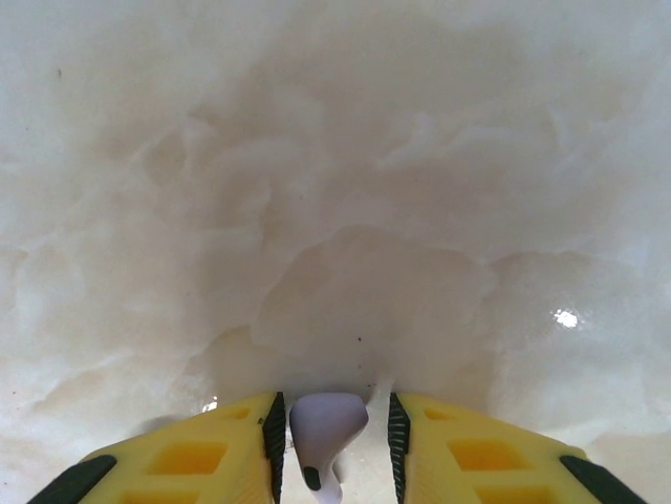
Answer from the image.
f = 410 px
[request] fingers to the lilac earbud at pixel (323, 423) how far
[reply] I estimate 0.6 cm.
